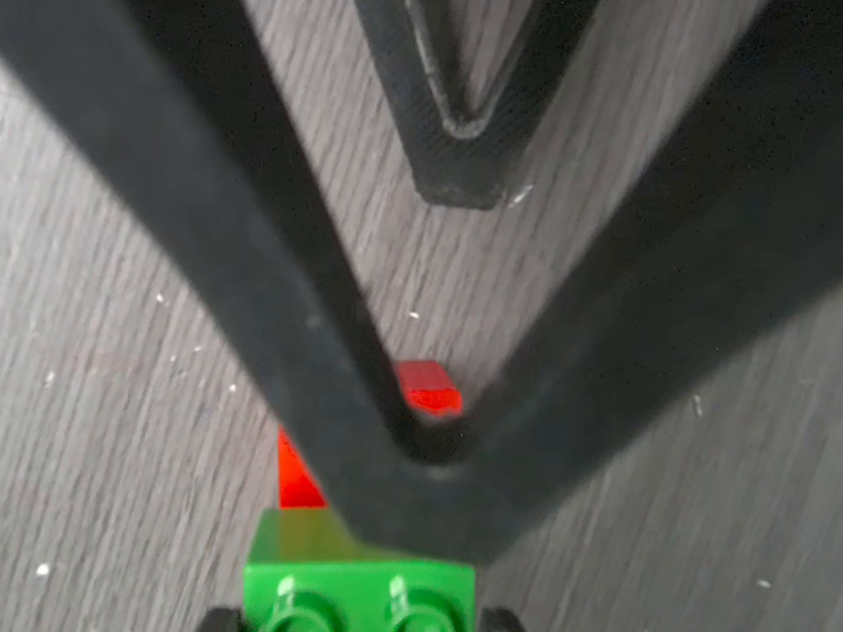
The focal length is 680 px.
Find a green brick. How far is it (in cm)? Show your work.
Location: (355, 617)
Edges: (244, 601), (473, 595)
Apparent size = sqrt((473 - 244)^2 + (601 - 595)^2) = 229 px
Actual size ≈ 2.8 cm
Depth = focal length * actual size / apparent size = 680 * 2.8 / 229 = 8.3 cm
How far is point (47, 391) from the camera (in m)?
0.129
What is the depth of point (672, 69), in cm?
13.4
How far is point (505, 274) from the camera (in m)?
0.135
